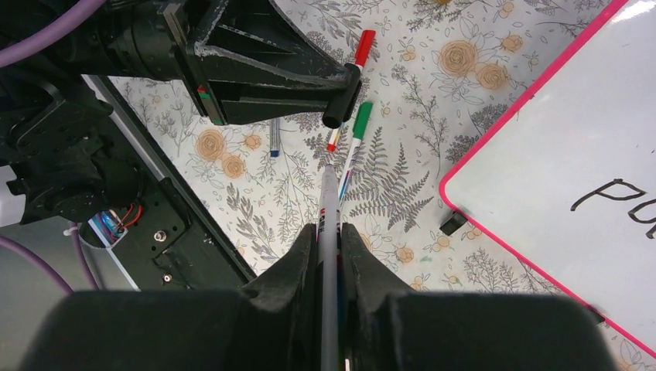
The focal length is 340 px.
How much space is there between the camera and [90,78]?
1.421 ft

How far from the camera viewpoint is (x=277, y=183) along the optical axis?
0.40 metres

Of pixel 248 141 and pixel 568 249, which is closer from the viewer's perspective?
pixel 568 249

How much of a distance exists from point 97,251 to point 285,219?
26.9cm

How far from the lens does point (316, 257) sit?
0.364 ft

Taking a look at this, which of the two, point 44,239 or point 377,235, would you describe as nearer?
point 377,235

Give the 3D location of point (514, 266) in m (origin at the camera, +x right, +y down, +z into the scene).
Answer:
(0.193, 0.081, 0.351)

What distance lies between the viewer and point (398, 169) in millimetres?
371

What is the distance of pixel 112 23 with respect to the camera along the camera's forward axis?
198 millimetres

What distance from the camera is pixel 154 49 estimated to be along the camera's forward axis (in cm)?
20.3

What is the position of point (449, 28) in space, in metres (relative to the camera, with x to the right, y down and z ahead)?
(0.129, -0.174, 0.359)

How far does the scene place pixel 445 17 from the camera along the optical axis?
1.182 ft

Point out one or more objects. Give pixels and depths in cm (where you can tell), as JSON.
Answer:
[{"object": "pale marker", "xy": [328, 196], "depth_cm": 14.8}, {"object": "green-capped pen", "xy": [360, 115]}, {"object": "red-capped pen", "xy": [361, 42], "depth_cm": 36.8}]

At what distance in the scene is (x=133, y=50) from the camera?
0.20m

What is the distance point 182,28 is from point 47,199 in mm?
233

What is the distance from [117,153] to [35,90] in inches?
8.78

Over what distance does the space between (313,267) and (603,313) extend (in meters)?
0.35

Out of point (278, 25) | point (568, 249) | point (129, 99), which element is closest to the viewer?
point (278, 25)
